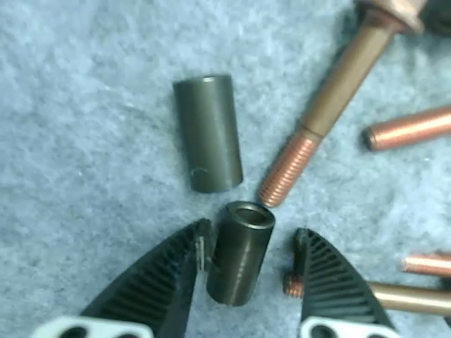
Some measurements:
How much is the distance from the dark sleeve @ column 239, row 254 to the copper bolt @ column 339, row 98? It's about 5.9 cm.
